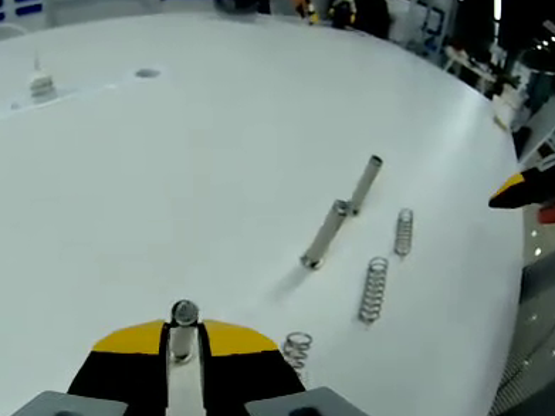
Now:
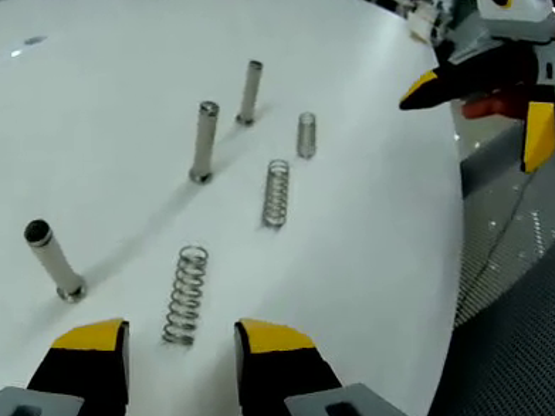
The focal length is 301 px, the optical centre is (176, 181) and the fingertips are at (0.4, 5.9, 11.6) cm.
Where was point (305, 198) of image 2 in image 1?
[397, 296]
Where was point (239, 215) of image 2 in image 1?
[339, 305]
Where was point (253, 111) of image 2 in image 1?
[362, 202]
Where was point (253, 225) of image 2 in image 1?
[350, 316]
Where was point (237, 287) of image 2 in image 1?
[329, 373]
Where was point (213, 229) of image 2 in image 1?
[316, 316]
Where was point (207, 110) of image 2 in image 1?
[339, 209]
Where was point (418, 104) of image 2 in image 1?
[504, 204]
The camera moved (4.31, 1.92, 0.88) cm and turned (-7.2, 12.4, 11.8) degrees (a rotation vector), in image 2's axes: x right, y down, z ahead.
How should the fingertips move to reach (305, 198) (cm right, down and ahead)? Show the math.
In image 1: (397, 296)
Lens distortion: too large to triangulate
Estimated depth ≈ 20.2 cm
Right of the camera ≈ 9.3 cm
Down from the camera ≈ 1.2 cm
Offset = (right, down, depth) − fingertips = (9.3, 1.2, 20.2) − (0.4, 5.9, 11.6) = (8.9, -4.7, 8.6) cm
If I closed now, would that point be between the fingertips? no
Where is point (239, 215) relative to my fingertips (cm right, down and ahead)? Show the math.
In image 1: (339, 305)
Lens distortion: too large to triangulate
Estimated depth ≈ 19.0 cm
Right of the camera = (x − centre x) × depth / focal length = (239 − 176) × 19.0 / 301 = 4.0 cm
Down from the camera = (y − centre y) × depth / focal length = (215 − 181) × 19.0 / 301 = 2.1 cm
Offset = (right, down, depth) − fingertips = (4.0, 2.1, 19.0) − (0.4, 5.9, 11.6) = (3.6, -3.8, 7.4) cm
If I closed now, would that point be between the fingertips? no
